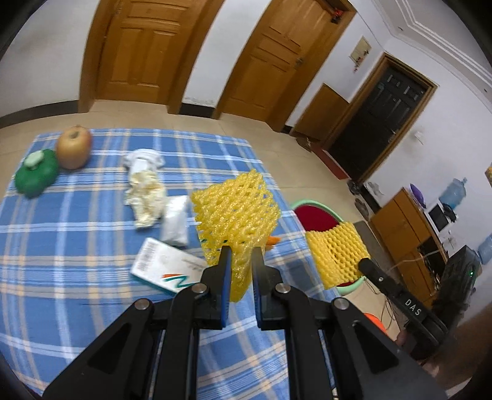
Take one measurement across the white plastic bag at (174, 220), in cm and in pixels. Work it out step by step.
True span ≈ 3.2 cm
Opposite edges: (161, 220), (187, 221)
Apparent span = √((187 − 161)² + (221 − 220)²) = 26 px
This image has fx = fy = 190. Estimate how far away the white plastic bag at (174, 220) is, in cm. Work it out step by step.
Distance = focal length × true span ÷ apparent span = 190 × 3.2 ÷ 26 = 23.4 cm
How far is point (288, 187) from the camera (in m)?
1.526
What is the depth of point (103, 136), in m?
0.281
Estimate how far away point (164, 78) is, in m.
1.394
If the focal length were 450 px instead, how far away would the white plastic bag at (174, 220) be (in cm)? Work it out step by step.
Distance = focal length × true span ÷ apparent span = 450 × 3.2 ÷ 26 = 55.4 cm
